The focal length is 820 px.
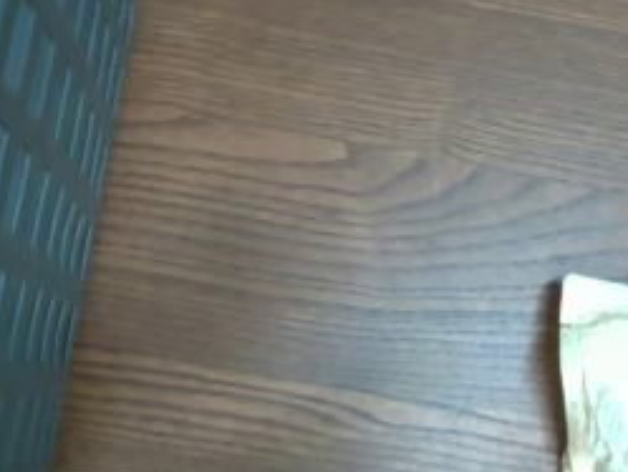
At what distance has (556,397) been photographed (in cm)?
39.2

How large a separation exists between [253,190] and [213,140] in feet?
0.108

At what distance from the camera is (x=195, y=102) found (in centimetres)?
42.1

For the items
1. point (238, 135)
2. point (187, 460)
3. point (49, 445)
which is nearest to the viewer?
point (49, 445)

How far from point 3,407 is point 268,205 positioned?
0.561 ft

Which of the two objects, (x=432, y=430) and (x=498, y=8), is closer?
(x=432, y=430)

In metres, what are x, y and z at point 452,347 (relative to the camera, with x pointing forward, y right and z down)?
(0.398, 0.069, 0.054)

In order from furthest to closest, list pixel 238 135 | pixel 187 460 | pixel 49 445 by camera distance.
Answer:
pixel 238 135 > pixel 187 460 > pixel 49 445

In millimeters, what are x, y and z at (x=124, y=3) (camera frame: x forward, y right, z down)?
(383, -85, -106)

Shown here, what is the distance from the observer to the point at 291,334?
400 mm

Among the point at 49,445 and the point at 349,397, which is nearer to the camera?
the point at 49,445

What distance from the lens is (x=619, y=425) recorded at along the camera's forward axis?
0.353 m

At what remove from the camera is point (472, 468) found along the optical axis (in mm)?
387

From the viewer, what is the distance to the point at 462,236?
16.05 inches

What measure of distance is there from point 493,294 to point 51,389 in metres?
0.206

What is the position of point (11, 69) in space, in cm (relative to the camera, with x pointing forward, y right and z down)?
(23.6, -8.3, -4.6)

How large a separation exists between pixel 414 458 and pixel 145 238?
0.168 m

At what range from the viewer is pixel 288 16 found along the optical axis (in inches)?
16.90

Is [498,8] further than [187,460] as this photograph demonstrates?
Yes

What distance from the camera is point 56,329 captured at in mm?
335

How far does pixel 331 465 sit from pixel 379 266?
0.321ft

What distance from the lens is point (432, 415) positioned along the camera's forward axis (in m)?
0.392

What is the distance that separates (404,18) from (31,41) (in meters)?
0.230
